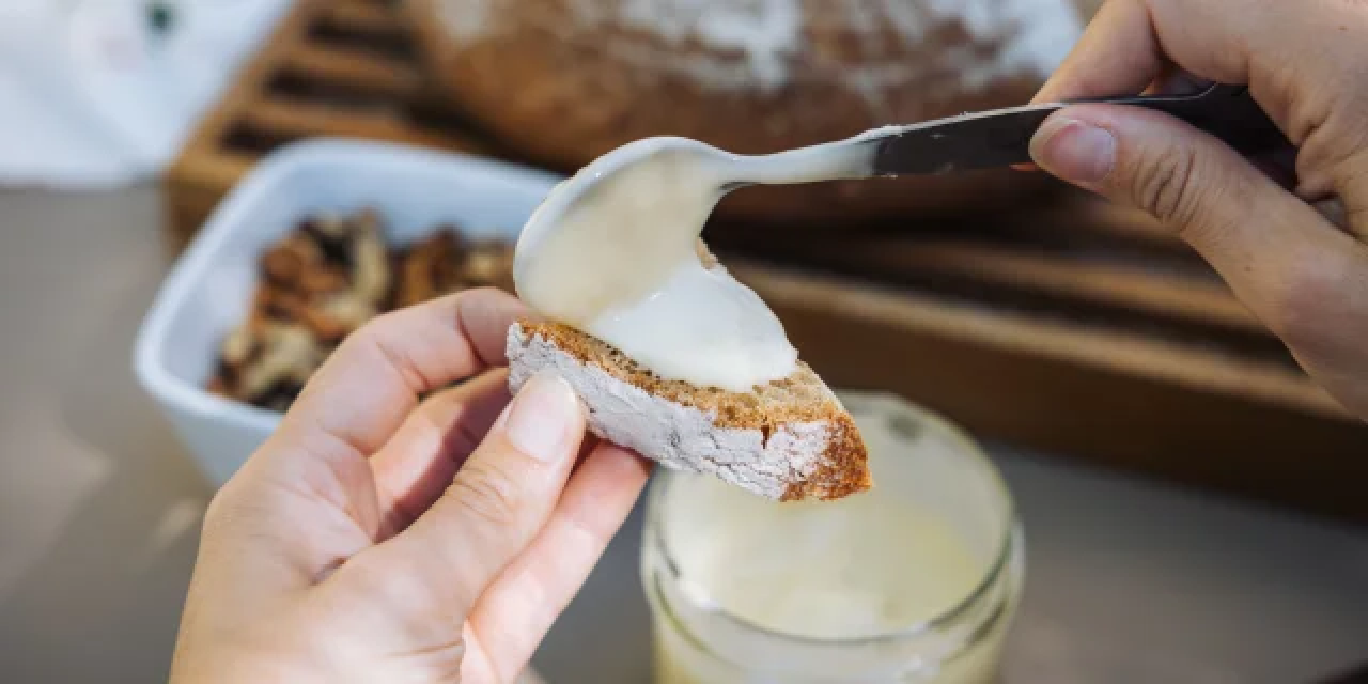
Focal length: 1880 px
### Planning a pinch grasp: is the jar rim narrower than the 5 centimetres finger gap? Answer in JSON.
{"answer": false}

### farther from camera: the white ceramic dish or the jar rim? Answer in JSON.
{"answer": "white ceramic dish"}

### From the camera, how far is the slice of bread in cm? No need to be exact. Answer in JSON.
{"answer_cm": 37}

